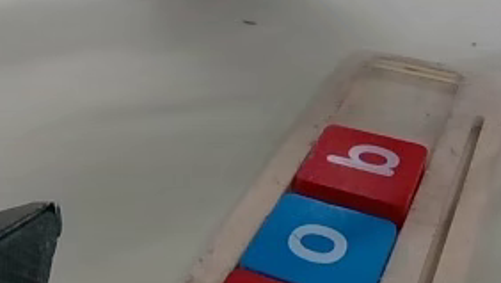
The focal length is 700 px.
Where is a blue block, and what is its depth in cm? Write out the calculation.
Position in the image: (326, 248)
Opposite edges: (263, 224), (383, 270)
Span in the image = sqrt((383 - 263)**2 + (270 - 224)**2) = 129 px
Real span ~ 3.0 cm
Distance = focal length * real span / span in the image = 700 * 3.0 / 129 = 16.3 cm
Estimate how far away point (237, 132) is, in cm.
22.4
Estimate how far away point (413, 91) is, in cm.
23.6
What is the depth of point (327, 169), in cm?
18.6
